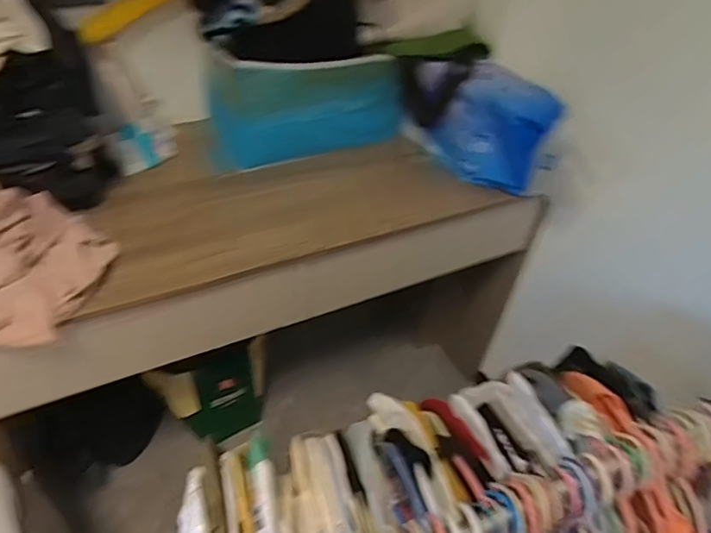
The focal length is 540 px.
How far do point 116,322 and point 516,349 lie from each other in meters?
1.039

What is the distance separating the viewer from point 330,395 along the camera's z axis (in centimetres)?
146.3

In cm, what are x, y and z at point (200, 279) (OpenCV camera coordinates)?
(-25.0, 2.1, 85.8)

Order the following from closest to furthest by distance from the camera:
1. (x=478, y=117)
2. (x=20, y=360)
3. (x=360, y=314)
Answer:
1. (x=20, y=360)
2. (x=478, y=117)
3. (x=360, y=314)

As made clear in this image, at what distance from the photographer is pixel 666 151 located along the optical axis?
28.63 inches

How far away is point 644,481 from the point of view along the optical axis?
57.5cm

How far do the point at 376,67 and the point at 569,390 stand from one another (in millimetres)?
700

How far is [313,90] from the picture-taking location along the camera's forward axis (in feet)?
3.681

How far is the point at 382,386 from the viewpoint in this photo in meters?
1.469

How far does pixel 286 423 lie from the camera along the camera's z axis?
145.0 centimetres

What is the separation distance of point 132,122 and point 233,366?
0.622 m

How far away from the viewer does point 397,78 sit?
107.6cm

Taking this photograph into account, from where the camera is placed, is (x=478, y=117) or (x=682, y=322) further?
(x=478, y=117)

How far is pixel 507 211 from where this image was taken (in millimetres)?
1137

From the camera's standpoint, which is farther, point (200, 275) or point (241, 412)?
point (241, 412)

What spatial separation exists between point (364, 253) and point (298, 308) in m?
0.193

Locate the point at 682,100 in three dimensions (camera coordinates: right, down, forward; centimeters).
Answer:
(40.5, -20.5, 66.8)

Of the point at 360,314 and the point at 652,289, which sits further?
the point at 360,314

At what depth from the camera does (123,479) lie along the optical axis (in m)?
1.367

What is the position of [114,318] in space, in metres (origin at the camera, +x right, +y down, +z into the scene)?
(-0.363, 0.078, 0.800)

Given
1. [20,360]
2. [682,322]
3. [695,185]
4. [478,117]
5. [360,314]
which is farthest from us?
[360,314]

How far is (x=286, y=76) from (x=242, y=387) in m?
0.770

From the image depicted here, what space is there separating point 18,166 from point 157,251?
258 millimetres
